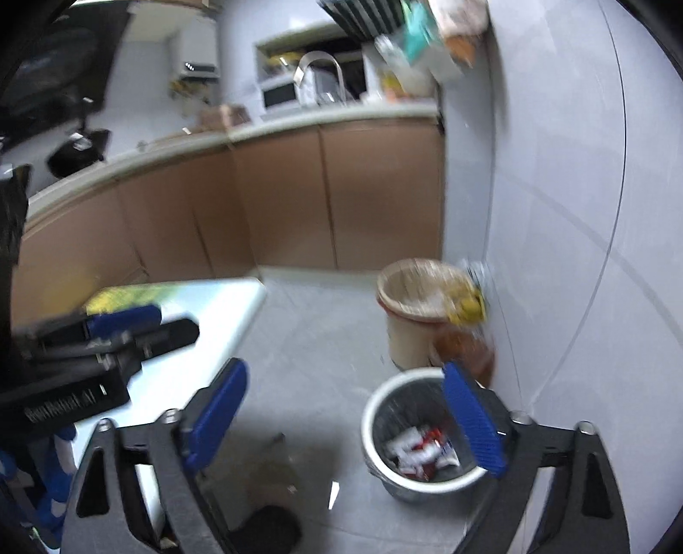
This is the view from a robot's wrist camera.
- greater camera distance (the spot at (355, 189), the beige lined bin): The spot at (355, 189)
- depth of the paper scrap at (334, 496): 475mm
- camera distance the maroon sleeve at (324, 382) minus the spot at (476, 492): Maroon sleeve not found
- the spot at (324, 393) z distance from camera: 760mm
